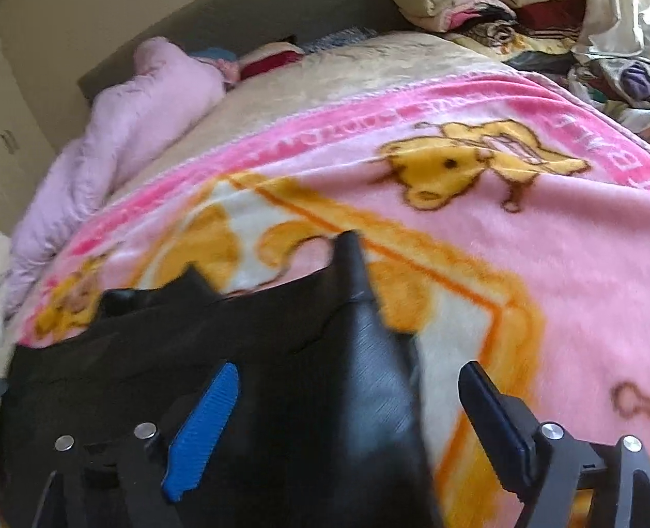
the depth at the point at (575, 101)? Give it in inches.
12.9
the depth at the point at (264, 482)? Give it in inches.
4.0
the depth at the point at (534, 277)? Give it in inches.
6.8
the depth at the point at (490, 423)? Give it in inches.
3.0
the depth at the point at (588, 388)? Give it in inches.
4.4
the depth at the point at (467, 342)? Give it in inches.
6.4
